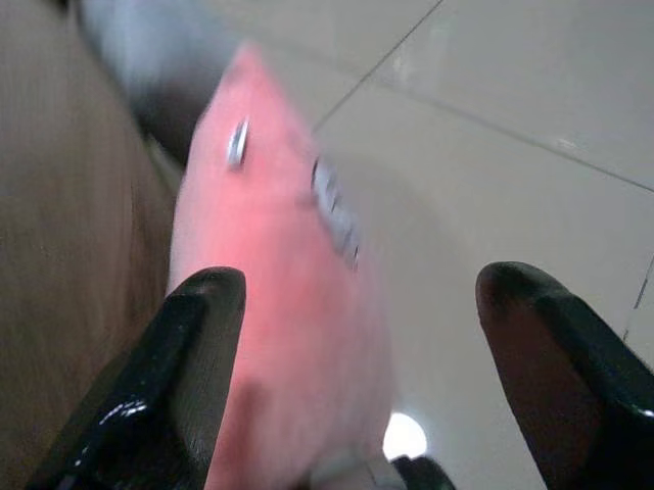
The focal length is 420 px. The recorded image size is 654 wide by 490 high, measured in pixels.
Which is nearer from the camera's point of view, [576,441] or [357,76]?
[576,441]

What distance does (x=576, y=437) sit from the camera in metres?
0.066

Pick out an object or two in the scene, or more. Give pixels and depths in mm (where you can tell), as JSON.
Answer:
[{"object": "pink pillow", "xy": [276, 297], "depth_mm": 209}, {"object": "sofa", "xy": [72, 224]}]

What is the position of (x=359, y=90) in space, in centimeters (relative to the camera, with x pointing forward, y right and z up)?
(78.5, 5.4, 29.0)

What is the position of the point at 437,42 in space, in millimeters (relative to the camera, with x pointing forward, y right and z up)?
(836, 215, 406)

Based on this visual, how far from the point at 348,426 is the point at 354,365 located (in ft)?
0.109

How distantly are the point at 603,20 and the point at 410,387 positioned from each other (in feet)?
2.753

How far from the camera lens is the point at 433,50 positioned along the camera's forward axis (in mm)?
826

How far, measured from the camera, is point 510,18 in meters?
0.857

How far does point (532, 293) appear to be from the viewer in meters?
0.082

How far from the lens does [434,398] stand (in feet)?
1.640

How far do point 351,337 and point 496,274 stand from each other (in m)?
0.161

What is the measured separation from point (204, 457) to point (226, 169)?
18.3 cm

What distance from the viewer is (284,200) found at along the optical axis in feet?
0.765

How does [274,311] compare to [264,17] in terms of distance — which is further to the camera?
[264,17]

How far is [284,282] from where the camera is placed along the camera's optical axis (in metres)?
0.214

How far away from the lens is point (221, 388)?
8.4 centimetres
